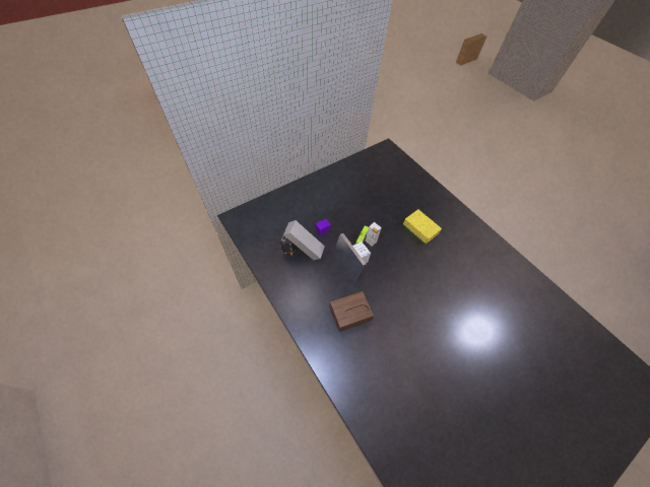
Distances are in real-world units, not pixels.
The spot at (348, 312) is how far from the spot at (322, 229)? 278 millimetres
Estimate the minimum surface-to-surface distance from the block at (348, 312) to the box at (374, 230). 174 millimetres
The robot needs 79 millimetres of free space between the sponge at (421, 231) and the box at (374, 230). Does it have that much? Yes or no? yes
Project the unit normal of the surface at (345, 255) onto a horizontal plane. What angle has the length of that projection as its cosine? 13°
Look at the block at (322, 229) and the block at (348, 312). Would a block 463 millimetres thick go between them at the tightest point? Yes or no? no
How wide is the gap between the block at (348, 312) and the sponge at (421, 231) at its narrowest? 279 millimetres
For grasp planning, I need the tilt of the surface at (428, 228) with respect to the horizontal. 1°
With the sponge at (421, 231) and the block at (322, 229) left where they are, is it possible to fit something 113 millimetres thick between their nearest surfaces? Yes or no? yes
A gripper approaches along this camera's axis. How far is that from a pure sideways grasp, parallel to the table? 57°
